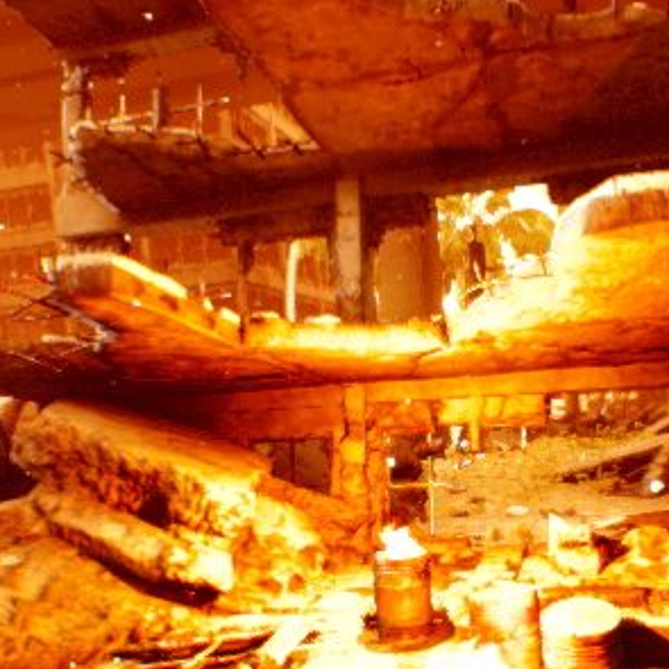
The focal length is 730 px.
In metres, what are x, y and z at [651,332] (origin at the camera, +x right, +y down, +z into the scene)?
(3.43, -0.01, 7.56)

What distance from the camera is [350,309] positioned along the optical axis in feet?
34.9

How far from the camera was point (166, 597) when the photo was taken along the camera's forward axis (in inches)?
310

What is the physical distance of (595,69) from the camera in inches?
333

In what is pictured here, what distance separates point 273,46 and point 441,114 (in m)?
2.25

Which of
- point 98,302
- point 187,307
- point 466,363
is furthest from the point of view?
point 466,363

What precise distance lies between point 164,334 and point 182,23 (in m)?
7.12

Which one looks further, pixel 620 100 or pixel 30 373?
pixel 30 373

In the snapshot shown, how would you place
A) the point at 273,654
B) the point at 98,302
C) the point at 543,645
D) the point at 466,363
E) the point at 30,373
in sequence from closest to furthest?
1. the point at 543,645
2. the point at 273,654
3. the point at 98,302
4. the point at 466,363
5. the point at 30,373

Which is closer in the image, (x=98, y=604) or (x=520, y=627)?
(x=520, y=627)

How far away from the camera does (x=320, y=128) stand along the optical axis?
32.5 feet

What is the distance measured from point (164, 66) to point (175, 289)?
84.4 feet

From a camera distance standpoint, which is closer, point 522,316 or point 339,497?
point 522,316

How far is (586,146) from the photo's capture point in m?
9.98

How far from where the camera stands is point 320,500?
9639 millimetres

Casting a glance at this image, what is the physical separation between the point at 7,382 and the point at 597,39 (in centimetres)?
851

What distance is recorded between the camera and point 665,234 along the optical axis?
490 cm

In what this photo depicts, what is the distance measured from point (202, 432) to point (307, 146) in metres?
4.29

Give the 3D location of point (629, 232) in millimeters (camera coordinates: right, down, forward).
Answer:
(2010, -664, 4880)

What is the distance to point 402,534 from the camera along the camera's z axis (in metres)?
10.5

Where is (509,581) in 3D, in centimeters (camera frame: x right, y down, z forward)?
(185, 261, 716)

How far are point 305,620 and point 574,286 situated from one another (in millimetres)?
3830

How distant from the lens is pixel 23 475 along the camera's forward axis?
34.8 feet
